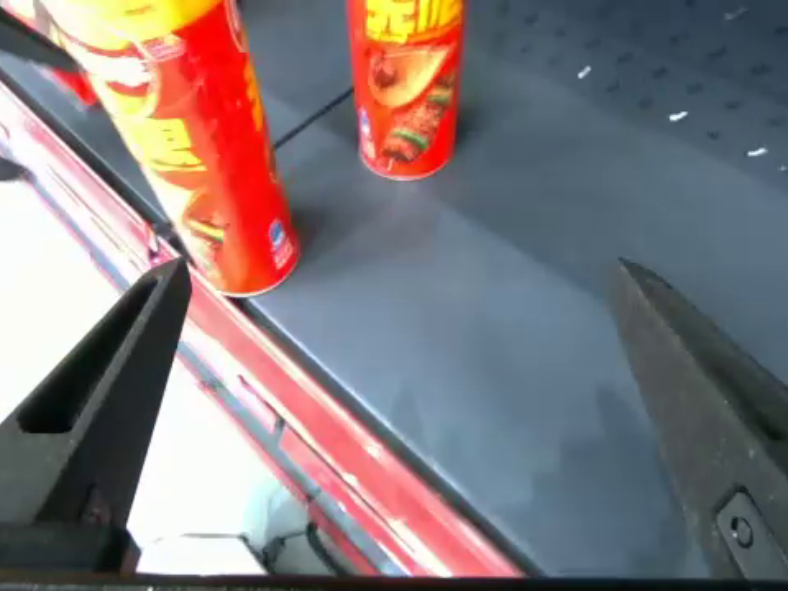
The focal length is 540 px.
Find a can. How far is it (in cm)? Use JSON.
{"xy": [407, 32], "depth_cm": 27.2}
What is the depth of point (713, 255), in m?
0.32
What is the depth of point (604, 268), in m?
0.32
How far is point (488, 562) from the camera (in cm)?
24.7
